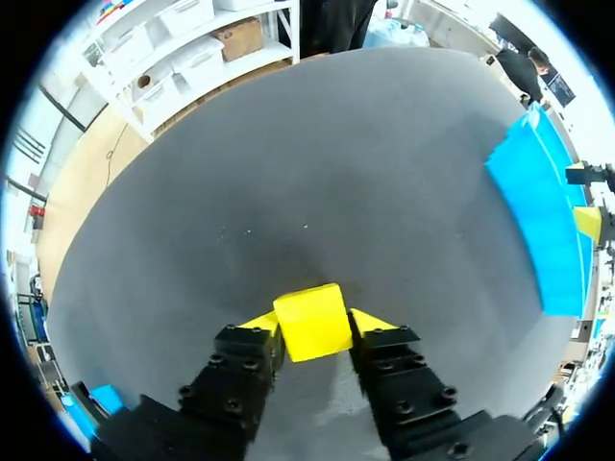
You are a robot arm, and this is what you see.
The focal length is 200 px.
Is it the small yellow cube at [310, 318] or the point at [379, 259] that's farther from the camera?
point at [379, 259]
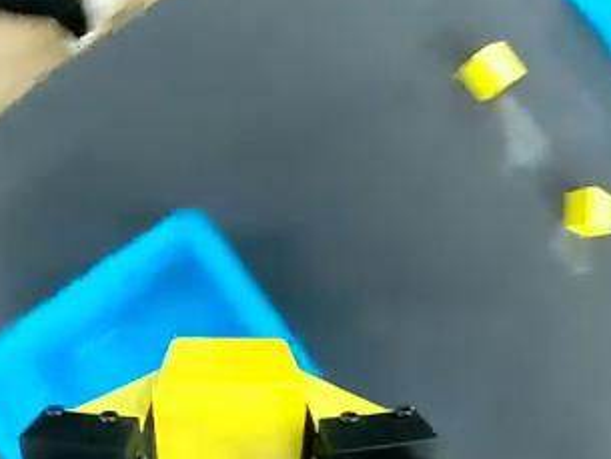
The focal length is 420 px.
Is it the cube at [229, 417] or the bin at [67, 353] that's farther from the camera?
bin
